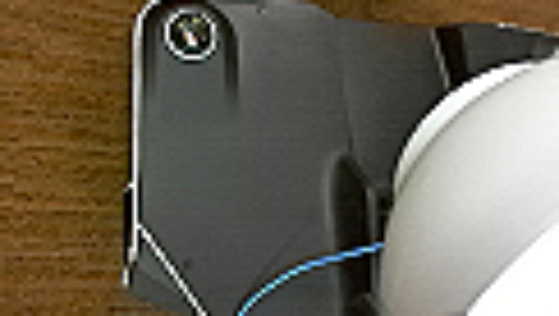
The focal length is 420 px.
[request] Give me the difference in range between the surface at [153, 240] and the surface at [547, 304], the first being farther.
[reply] 288 mm.
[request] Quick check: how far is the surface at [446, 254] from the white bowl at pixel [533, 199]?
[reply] 32 mm.
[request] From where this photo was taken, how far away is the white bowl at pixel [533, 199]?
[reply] 120 mm.
